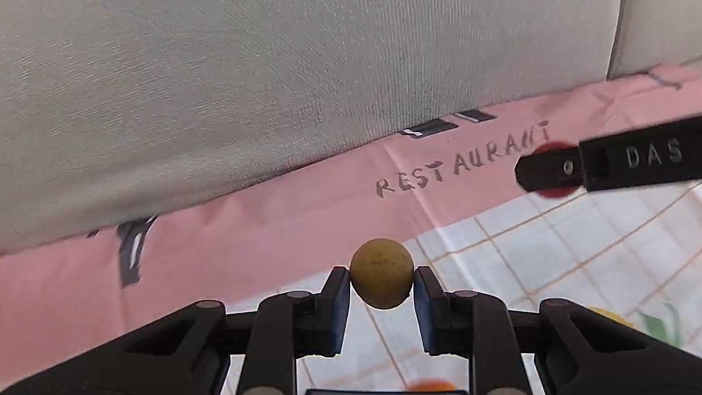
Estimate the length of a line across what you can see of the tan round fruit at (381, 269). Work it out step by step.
True size ≈ 2.5 cm
Opposite edges: (381, 238), (381, 310)
Size in pixels = 310 - 238 = 72 px
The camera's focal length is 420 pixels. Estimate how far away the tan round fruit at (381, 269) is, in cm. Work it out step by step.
Distance from the camera = focal length * true size / size in pixels = 420 * 2.5 / 72 = 14.6 cm
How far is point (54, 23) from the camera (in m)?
0.208
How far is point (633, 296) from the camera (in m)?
0.247
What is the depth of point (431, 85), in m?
0.353
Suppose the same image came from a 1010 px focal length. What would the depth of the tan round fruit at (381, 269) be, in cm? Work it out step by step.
Distance from the camera = focal length * true size / size in pixels = 1010 * 2.5 / 72 = 35.1 cm
